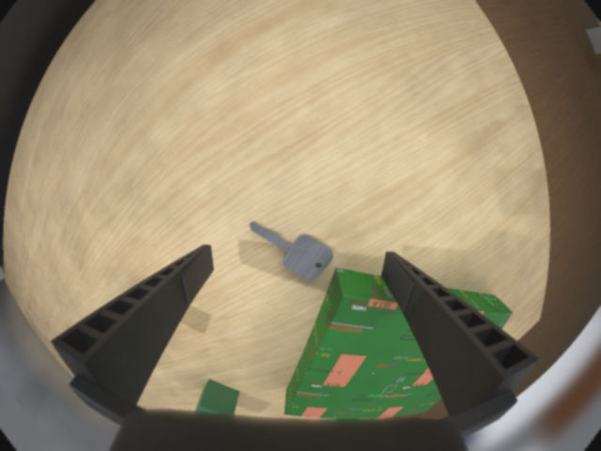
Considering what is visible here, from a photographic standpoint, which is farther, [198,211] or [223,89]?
[198,211]

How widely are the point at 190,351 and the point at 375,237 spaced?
0.199m

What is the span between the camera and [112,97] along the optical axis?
0.351ft

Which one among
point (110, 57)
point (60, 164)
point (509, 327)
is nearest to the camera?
point (110, 57)

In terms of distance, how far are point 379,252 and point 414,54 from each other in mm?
132

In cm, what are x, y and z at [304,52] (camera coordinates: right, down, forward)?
(0.2, -9.9, 10.3)

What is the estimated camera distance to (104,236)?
142 millimetres

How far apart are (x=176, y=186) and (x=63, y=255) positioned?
0.201 meters

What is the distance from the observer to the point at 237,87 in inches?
4.33

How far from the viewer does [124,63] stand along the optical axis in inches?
3.89

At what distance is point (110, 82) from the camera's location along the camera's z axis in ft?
0.337

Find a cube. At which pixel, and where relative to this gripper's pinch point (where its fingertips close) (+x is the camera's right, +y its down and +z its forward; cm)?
(218, 398), offset (-8.5, 16.1, 5.2)

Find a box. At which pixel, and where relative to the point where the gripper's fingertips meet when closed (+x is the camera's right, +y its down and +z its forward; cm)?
[368,353], offset (4.7, 6.5, 0.5)

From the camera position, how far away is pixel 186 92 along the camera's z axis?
110mm

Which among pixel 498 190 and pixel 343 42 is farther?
pixel 498 190

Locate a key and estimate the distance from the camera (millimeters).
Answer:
(299, 252), 138 millimeters

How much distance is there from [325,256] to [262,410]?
23.4cm

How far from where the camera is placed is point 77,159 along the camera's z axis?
4.76 inches

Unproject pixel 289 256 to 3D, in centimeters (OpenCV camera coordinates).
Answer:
(-0.7, 1.9, 13.9)

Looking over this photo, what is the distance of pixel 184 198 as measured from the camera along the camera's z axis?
13.2cm
